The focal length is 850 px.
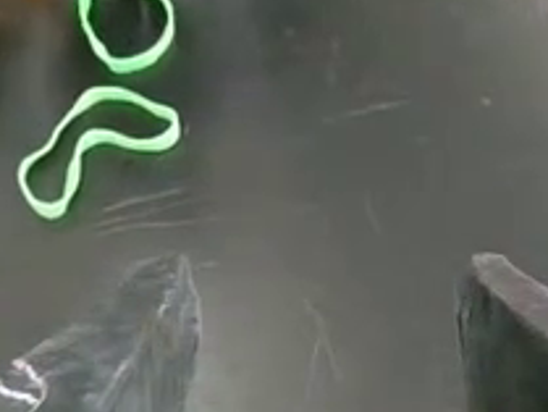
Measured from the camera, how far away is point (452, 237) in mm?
280

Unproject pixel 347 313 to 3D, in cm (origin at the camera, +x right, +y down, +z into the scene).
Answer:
(2.3, 3.3, 26.9)

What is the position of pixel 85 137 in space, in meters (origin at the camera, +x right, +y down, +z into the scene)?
(-0.069, -0.025, 0.308)

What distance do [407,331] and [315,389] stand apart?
33 mm

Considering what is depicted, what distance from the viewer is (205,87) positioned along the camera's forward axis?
32.1 cm

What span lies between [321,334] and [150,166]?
0.088 metres

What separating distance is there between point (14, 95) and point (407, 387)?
0.601 ft

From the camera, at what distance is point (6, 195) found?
0.989ft

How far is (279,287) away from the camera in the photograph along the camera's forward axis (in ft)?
0.903

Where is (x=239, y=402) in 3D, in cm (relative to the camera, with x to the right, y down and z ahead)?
(-1.0, 5.8, 25.6)

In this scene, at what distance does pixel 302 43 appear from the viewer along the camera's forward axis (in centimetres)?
33.0

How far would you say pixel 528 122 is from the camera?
30.3 cm

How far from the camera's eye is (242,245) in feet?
0.931

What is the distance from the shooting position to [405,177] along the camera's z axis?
29.4 centimetres

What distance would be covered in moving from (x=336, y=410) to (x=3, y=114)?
16.8 cm

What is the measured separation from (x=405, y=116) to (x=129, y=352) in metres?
0.244

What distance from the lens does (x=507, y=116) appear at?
30.5cm
